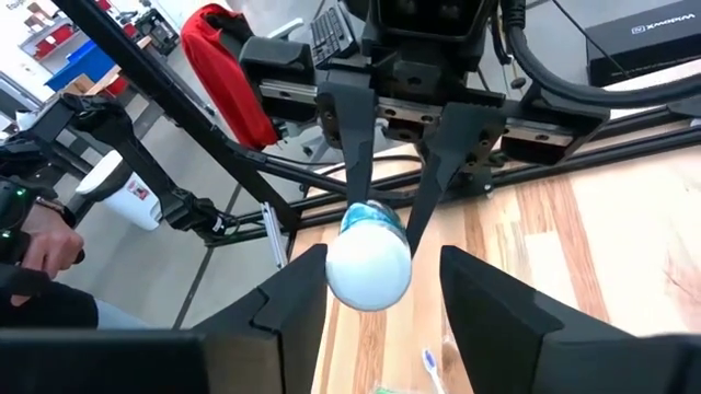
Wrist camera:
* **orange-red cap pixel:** not in the image
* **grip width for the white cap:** 0.022 meters
